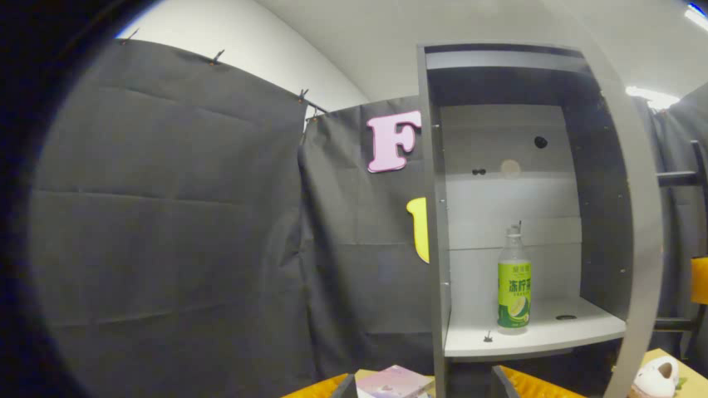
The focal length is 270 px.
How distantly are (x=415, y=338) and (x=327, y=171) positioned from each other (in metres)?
0.997

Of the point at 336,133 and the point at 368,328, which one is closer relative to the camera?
the point at 368,328

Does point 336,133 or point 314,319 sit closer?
point 314,319

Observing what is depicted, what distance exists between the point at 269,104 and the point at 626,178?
5.008 feet

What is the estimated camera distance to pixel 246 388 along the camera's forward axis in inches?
30.14

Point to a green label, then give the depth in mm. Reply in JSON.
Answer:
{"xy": [514, 282], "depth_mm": 406}

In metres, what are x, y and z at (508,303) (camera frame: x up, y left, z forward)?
(-0.225, -0.289, 0.407)

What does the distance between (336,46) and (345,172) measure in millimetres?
2298

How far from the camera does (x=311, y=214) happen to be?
1291 mm

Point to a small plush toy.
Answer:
(656,377)

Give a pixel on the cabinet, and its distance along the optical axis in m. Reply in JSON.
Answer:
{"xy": [435, 206], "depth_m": 0.428}

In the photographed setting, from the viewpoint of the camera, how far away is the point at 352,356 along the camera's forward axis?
1.042 metres

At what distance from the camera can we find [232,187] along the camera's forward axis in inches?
41.62

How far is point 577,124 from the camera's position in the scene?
521mm

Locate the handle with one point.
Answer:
[707, 199]

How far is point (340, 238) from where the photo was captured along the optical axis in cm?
120.8

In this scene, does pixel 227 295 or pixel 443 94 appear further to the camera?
pixel 227 295

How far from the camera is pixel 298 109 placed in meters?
1.553

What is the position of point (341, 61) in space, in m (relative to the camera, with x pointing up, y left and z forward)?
(1.964, 0.271, 2.937)

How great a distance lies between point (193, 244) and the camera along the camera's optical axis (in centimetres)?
84.7

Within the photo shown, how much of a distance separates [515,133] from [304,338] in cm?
127.4

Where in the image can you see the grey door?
[646,254]
